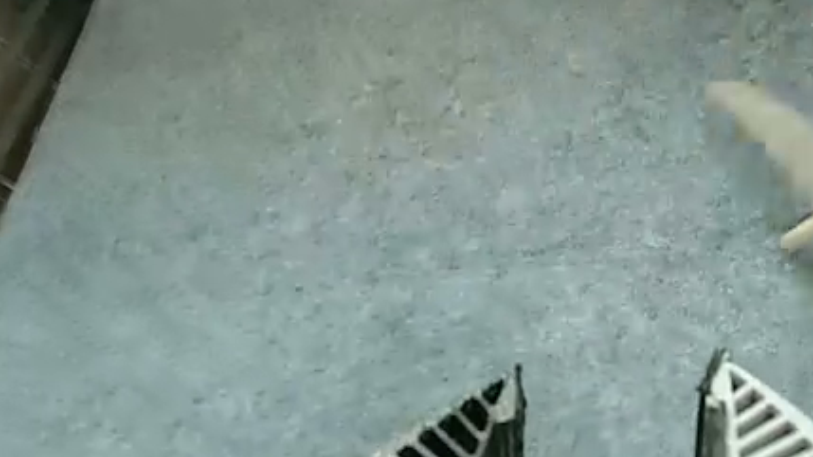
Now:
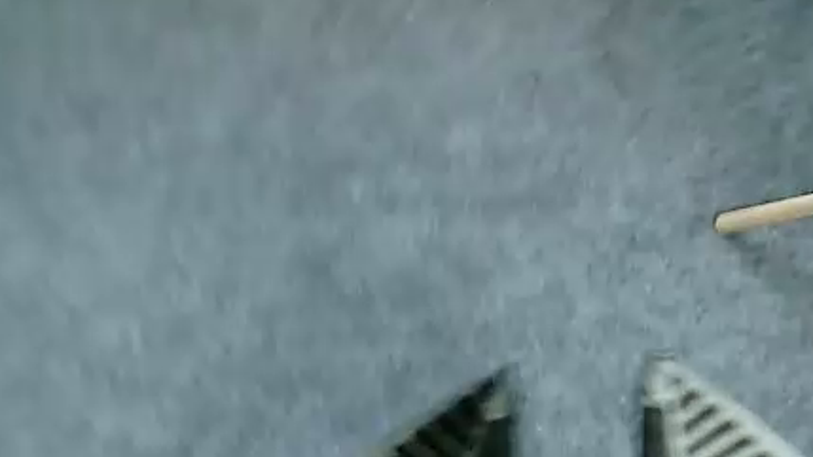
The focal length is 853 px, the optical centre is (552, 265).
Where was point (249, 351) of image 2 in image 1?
[345, 406]
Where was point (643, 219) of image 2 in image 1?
[674, 241]
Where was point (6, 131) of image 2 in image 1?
[127, 255]
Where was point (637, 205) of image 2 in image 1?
[668, 231]
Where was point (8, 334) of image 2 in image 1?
[140, 423]
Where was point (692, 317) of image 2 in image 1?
[729, 320]
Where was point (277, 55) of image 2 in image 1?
[348, 156]
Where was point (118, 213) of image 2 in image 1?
[225, 307]
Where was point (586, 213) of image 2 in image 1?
[624, 244]
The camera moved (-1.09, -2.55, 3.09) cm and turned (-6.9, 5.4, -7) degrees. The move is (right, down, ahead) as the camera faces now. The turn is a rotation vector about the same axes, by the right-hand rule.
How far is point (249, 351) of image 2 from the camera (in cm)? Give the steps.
Match in image 1: (345, 406)
Lens distortion: small
Without the rotation = (345, 406) rotated by (6.9, -5.4, 7) degrees = (251, 273)
Disparity in y = 273 - 351 = -78 px
Pixels from centre = 273 - 265 = 8 px
Depth = (focal length * move down - pixels from centre * move ahead) / disparity = (853 * (-2.55) - 8 * 3.09) / (-78) = (-2175.15 - 24.72) / (-78) = -2199.87 / (-78) = 28.2 cm
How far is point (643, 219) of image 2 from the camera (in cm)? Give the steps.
Match in image 1: (674, 241)
Lens distortion: small
Without the rotation = (674, 241) rotated by (6.9, -5.4, 7) degrees = (602, 148)
Disparity in y = 148 - 219 = -71 px
Pixels from centre = 148 - 265 = -117 px
Depth = (focal length * move down - pixels from centre * move ahead) / disparity = (853 * (-2.55) - (-117) * 3.09) / (-71) = (-2175.15 - (-361.53)) / (-71) = -1813.62 / (-71) = 25.5 cm
